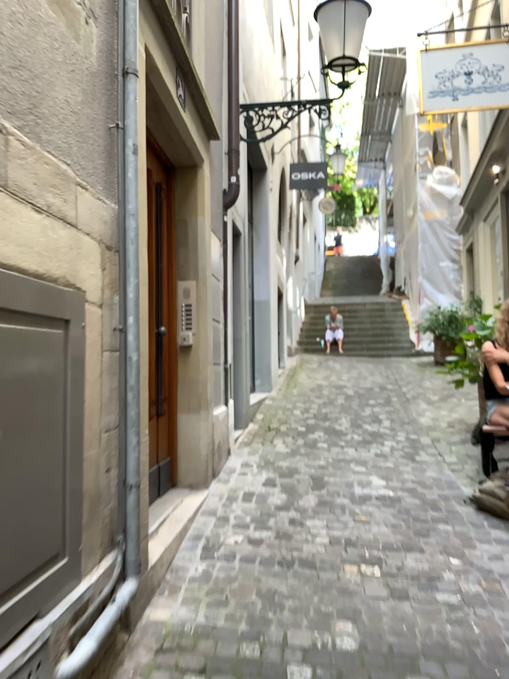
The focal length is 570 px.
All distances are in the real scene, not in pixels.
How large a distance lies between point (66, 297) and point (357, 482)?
9.23ft

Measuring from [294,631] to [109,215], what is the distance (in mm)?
1663

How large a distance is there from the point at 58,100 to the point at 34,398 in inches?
33.2

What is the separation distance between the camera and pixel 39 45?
1519 millimetres

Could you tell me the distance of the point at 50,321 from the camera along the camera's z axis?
1.54 metres

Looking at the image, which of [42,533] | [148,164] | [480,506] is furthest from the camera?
[480,506]

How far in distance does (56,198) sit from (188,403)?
2211mm

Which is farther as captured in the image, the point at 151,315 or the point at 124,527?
the point at 151,315

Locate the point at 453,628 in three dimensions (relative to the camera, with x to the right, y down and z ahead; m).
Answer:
(0.75, 1.11, 2.19)

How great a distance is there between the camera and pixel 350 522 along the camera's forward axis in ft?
10.5

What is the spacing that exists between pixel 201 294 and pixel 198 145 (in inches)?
37.1

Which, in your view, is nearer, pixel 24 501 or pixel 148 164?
pixel 24 501

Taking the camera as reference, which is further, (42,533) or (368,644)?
(368,644)

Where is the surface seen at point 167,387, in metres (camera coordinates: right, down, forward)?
(-0.54, 0.30, 3.48)

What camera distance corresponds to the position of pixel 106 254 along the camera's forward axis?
194cm

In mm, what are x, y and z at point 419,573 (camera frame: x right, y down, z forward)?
(744, 1072, 2617)

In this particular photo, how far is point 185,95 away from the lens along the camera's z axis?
10.6 feet

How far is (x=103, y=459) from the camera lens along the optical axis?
1899 millimetres

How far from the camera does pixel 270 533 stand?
3.04 m

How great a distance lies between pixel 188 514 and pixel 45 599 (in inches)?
69.4

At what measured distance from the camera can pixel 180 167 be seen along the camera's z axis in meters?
3.59

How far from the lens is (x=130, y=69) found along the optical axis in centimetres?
213

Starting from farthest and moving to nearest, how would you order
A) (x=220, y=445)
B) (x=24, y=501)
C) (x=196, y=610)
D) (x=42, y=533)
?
1. (x=220, y=445)
2. (x=196, y=610)
3. (x=42, y=533)
4. (x=24, y=501)
